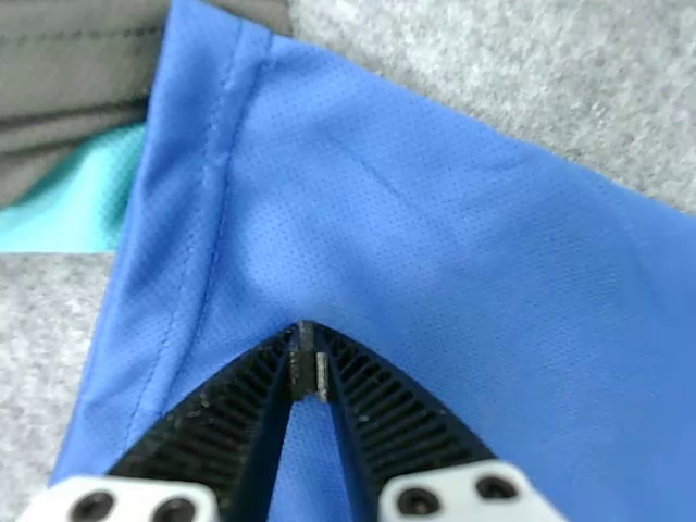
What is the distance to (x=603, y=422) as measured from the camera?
13.0 centimetres

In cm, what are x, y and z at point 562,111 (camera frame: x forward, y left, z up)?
(11.3, -5.2, 3.3)

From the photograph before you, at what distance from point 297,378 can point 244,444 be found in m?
0.028

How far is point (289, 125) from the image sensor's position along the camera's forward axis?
0.344 ft

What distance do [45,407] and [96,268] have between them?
0.120 feet

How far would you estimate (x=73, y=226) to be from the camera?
95 millimetres

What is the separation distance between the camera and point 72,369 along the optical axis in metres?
0.112

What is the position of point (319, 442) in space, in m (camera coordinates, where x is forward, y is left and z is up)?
(0.122, 0.004, -0.046)

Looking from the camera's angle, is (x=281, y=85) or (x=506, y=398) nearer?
(x=281, y=85)

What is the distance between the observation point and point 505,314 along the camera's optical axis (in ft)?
0.400

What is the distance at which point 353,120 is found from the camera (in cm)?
10.6

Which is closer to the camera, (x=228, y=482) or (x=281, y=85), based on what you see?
(x=228, y=482)

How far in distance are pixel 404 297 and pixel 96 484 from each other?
0.073 metres

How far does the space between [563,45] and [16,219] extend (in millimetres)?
118

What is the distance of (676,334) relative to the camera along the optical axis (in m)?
0.124

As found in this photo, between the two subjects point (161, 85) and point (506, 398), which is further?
point (506, 398)

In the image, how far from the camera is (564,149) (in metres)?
0.115

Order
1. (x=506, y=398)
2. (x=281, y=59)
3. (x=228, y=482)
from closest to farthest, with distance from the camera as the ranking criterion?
1. (x=228, y=482)
2. (x=281, y=59)
3. (x=506, y=398)

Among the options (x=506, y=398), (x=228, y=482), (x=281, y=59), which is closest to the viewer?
(x=228, y=482)

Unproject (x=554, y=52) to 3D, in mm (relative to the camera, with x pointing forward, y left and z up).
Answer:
(110, -48, 45)

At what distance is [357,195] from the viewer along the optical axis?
11.1cm

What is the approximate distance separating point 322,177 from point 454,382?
0.202 ft
